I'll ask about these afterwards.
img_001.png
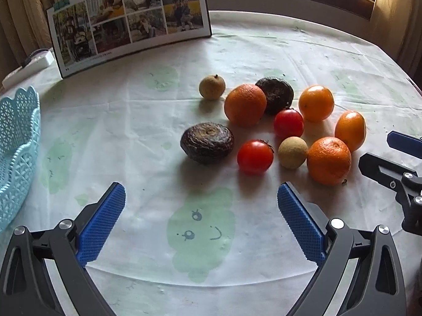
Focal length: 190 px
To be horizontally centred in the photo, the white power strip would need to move right.
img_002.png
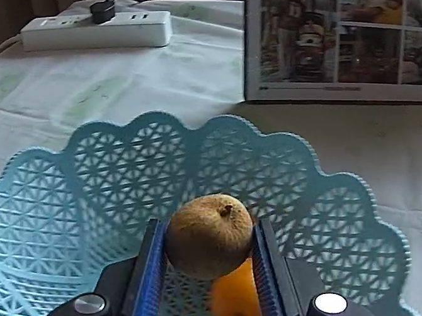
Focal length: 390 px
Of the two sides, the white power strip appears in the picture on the left.
